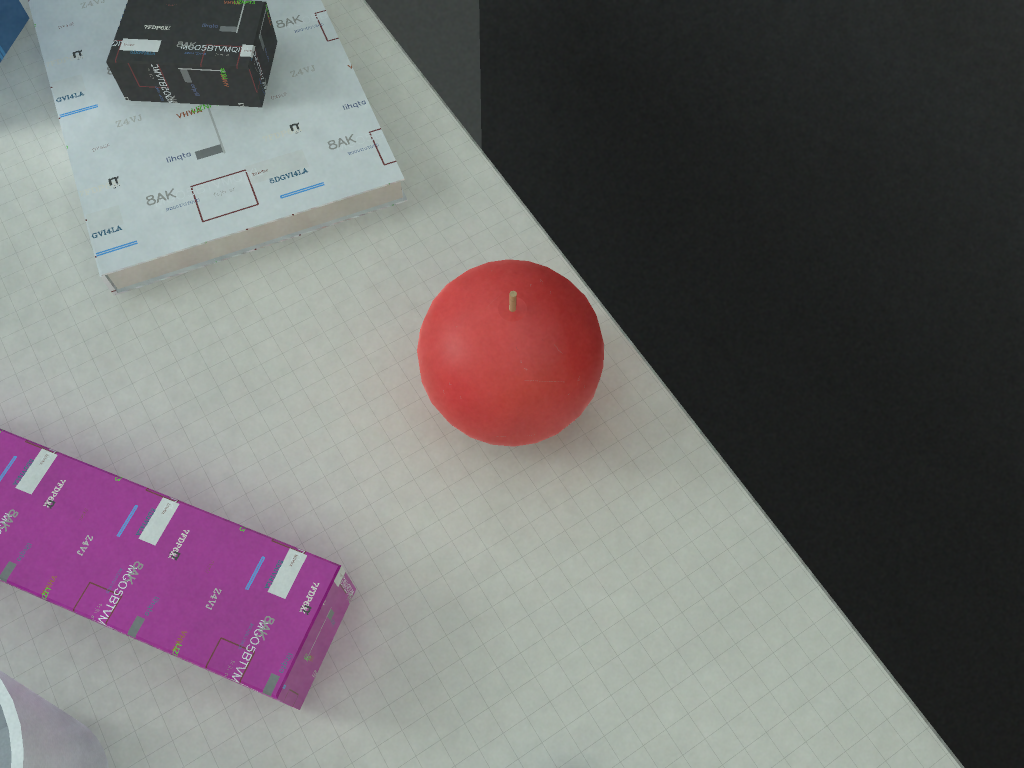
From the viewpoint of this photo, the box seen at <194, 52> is 39.6cm away.
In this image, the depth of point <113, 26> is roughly 43.7cm.
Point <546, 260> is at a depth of 40.0cm.
